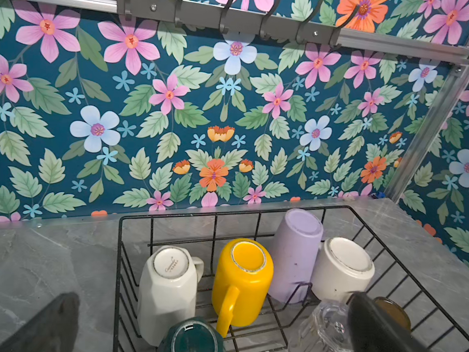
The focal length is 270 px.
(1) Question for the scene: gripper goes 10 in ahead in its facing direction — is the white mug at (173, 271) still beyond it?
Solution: no
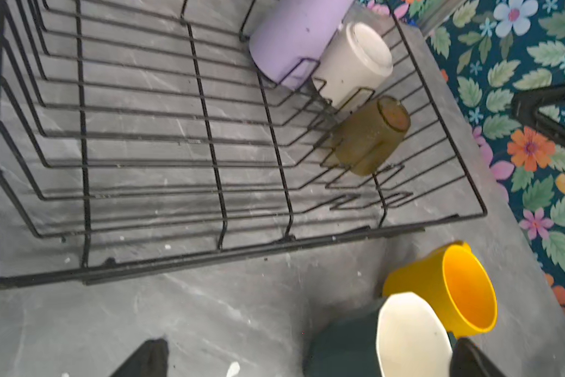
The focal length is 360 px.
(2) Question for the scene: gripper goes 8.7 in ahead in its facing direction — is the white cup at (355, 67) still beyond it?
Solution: yes
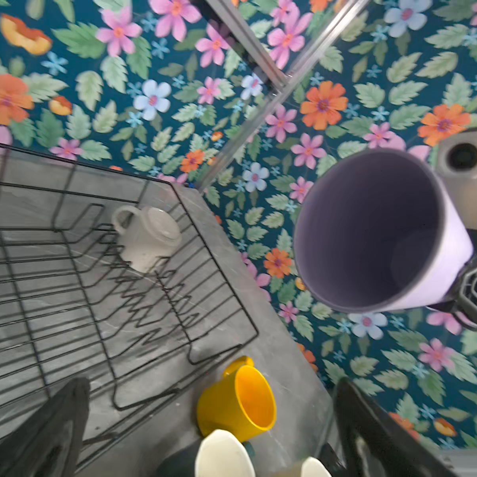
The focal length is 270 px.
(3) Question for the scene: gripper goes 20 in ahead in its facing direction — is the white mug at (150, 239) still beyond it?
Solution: no
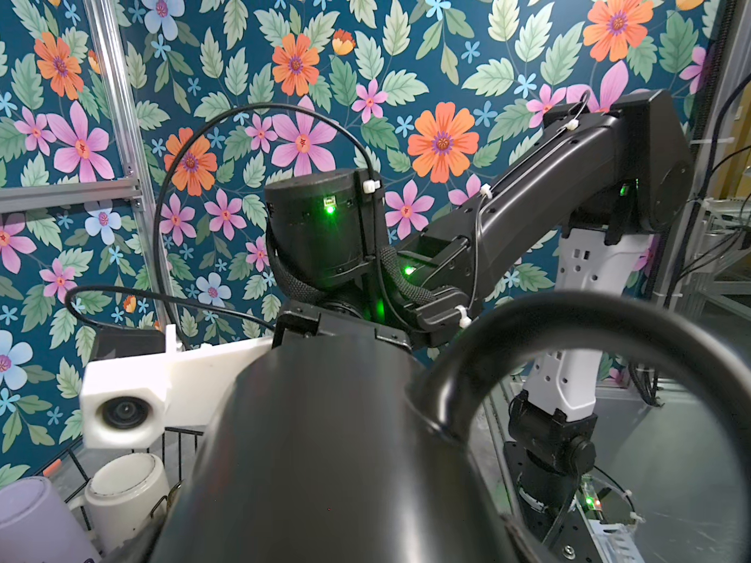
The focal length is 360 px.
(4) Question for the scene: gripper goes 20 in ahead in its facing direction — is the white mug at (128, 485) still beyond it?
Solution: no
